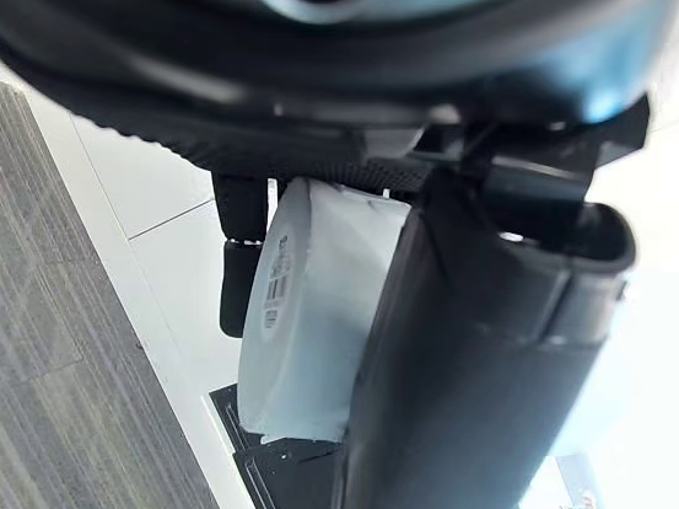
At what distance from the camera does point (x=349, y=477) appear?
71 mm
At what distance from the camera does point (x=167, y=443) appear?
968 mm
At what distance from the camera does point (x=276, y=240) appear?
111 mm
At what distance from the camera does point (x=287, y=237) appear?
100 mm
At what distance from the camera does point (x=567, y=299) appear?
45 mm
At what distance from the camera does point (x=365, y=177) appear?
104 mm
